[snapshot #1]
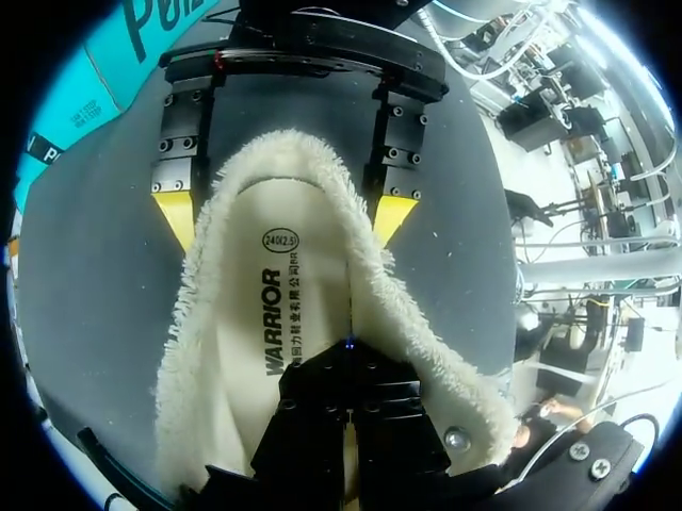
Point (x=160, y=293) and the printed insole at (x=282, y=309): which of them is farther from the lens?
point (x=160, y=293)
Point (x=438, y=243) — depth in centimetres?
18.9 cm
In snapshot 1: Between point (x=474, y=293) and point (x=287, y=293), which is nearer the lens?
point (x=287, y=293)
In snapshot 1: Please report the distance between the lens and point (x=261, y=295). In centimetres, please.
9.3 cm
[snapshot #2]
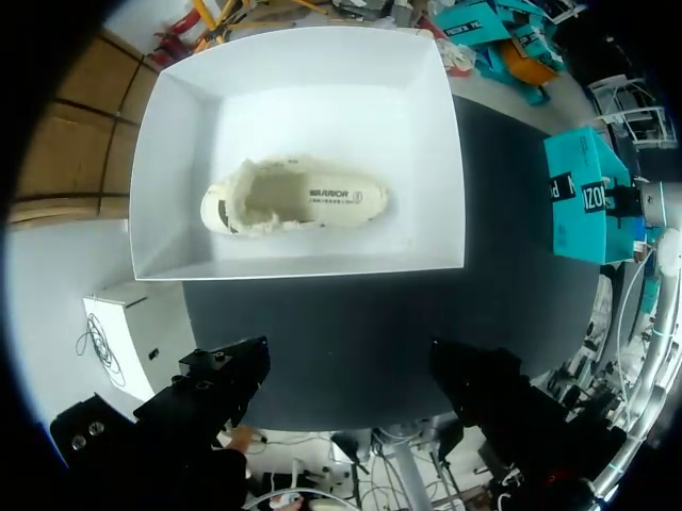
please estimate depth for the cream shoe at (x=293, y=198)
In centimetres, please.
28.6 cm
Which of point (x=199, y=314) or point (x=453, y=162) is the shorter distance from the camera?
point (x=453, y=162)
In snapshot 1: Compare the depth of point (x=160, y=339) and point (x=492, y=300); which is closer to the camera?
point (x=160, y=339)
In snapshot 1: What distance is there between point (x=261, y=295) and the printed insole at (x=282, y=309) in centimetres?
1.1 cm
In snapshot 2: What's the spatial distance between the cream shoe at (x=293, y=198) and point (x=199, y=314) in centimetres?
27.1 cm
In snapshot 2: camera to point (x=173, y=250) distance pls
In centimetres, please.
26.6 cm
